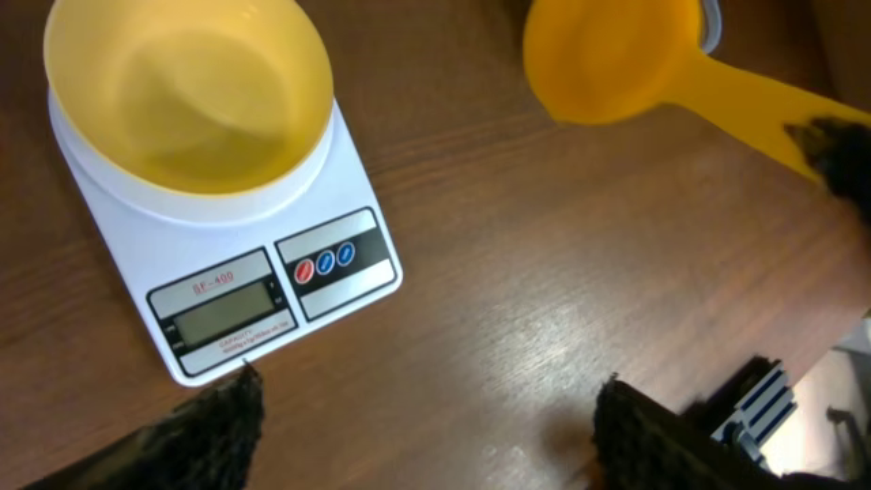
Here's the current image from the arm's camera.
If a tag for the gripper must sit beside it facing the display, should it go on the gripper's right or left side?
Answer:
left
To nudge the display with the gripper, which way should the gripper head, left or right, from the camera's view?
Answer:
left
